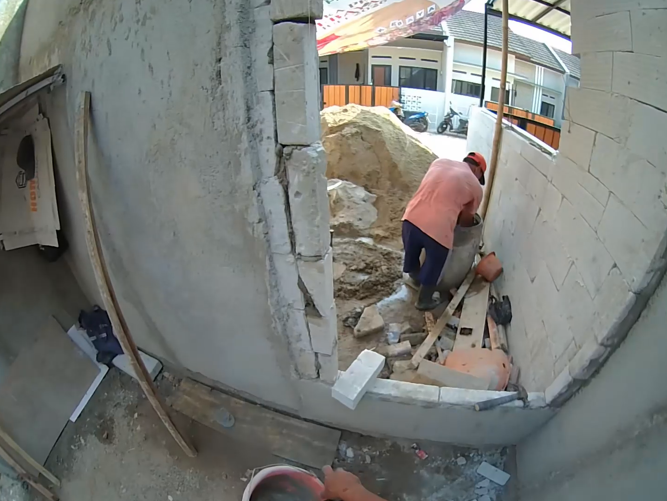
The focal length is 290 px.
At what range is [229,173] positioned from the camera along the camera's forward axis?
629 millimetres

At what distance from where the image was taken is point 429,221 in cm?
172.4

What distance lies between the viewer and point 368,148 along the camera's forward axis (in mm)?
3430

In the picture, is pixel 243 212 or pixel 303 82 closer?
pixel 303 82

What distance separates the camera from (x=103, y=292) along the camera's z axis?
0.767 metres

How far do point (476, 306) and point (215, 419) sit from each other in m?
1.856

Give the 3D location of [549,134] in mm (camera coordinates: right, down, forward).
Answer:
(3727, -2087, 3623)

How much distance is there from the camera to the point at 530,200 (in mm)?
1542

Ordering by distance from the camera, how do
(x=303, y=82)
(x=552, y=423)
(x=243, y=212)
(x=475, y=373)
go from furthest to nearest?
(x=475, y=373), (x=552, y=423), (x=243, y=212), (x=303, y=82)

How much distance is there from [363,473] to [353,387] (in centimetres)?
69.2

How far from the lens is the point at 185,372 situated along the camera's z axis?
1.462 meters

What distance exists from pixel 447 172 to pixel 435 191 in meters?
0.149

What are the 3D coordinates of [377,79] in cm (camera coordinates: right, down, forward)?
(135.2, -543.4, 780.7)

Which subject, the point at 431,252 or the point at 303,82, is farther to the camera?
the point at 431,252

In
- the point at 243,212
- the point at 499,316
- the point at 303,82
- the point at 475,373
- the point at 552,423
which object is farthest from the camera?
the point at 499,316

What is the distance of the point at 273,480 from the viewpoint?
0.612 meters

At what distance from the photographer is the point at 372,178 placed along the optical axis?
11.043 ft

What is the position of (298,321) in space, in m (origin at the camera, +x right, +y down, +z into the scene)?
(-0.111, 0.222, 0.871)

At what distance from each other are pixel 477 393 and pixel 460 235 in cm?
126.0

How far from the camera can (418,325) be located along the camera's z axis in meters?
2.023

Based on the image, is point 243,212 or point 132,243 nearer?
point 243,212

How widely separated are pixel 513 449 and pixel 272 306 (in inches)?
59.37

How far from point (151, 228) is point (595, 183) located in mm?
1749
